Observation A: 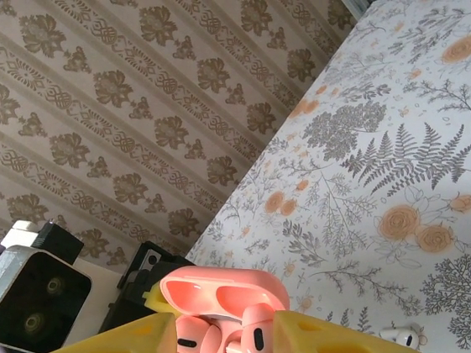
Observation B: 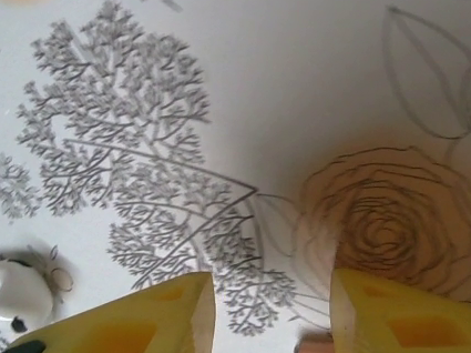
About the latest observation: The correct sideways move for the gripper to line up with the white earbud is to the left.
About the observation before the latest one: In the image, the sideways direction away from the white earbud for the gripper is left.
